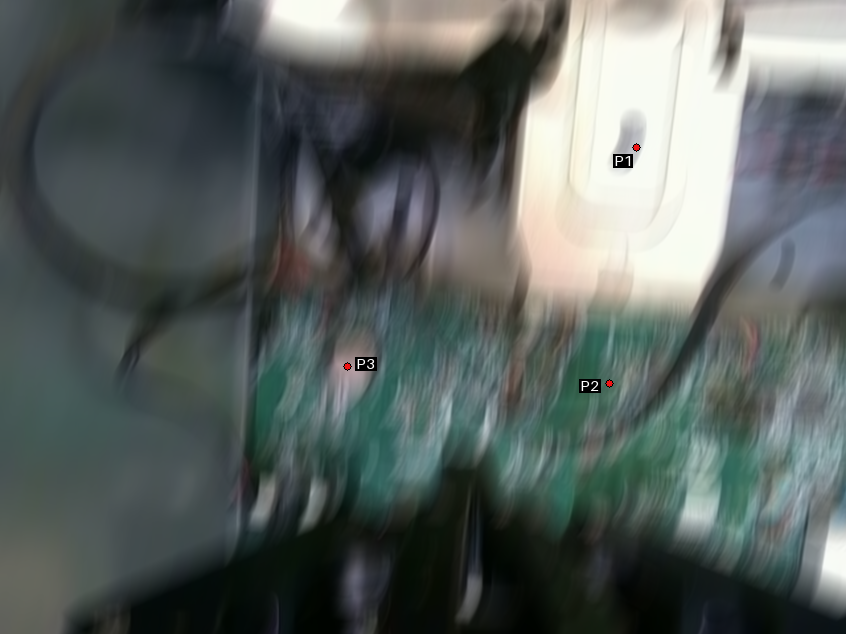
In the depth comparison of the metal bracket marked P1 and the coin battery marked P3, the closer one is the metal bracket.
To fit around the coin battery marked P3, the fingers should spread 22 mm.
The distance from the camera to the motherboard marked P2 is 207 mm.
